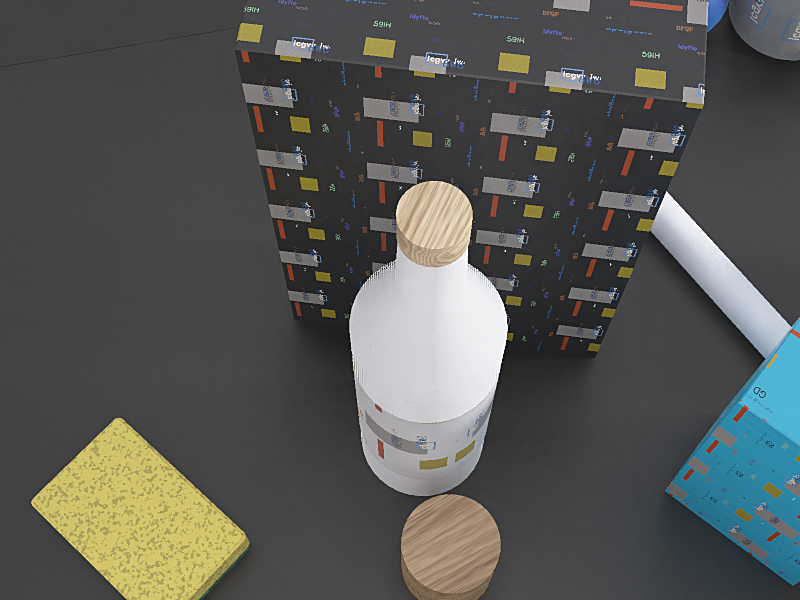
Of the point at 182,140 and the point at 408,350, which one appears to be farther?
the point at 182,140

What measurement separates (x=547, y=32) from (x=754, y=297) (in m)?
0.319

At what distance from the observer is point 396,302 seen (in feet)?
1.713

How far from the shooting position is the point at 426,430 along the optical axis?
0.599 meters

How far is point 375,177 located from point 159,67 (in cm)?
33.0

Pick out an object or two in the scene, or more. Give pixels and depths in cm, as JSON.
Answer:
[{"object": "box", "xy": [482, 120], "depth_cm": 52.0}, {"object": "cylinder", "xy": [449, 549], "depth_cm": 65.4}]

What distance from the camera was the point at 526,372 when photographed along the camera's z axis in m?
0.757

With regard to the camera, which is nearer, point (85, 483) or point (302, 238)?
point (302, 238)

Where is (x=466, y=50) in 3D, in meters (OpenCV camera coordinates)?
(0.028, -0.104, 0.495)

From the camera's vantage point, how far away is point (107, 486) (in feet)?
2.293

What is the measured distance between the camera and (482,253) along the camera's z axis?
2.106 feet

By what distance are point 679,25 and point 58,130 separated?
0.485 metres

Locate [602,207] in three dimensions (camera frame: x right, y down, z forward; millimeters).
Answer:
(99, -45, 577)

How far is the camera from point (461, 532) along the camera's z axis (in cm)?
65.7

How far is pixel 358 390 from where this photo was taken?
0.616m

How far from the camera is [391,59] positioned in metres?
0.493

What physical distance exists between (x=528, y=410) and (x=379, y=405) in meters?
0.183
